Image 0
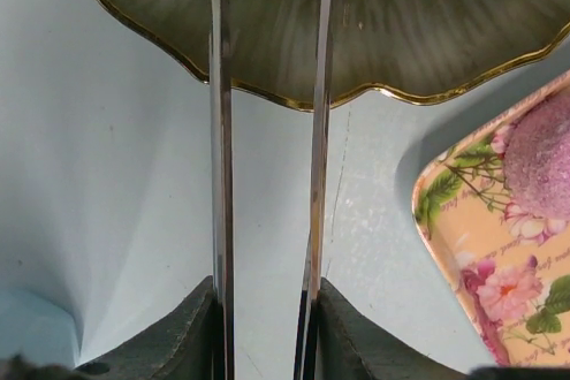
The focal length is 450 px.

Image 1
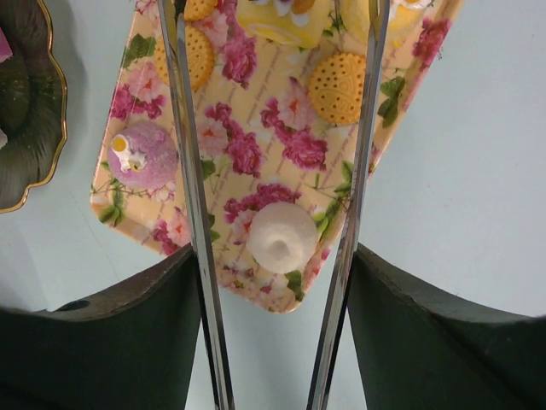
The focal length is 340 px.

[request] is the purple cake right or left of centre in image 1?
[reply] left
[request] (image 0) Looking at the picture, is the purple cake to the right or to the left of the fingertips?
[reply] right
